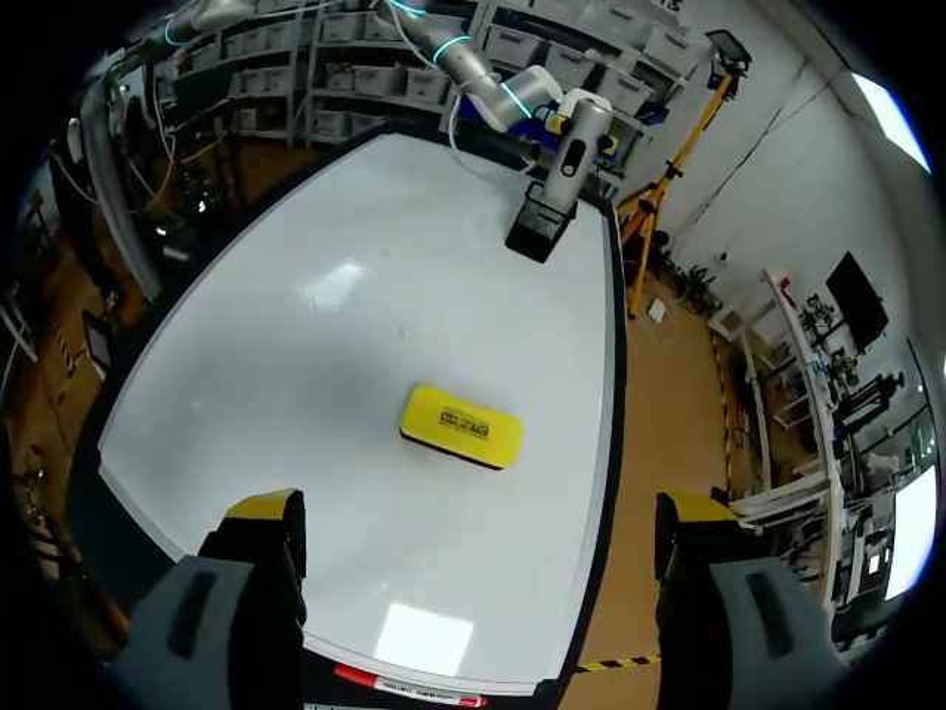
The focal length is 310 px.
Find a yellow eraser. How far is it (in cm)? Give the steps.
Pixel: (481, 435)
Opposite edges: (407, 408), (518, 449)
Span in the image = √((518 - 407)² + (449 - 408)²) = 118 px
Real span ≈ 11.0 cm
Distance from the camera = focal length × real span / span in the image = 310 × 11.0 / 118 = 28.9 cm
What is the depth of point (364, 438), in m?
0.272
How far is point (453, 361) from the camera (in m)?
0.340
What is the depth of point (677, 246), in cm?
216.0
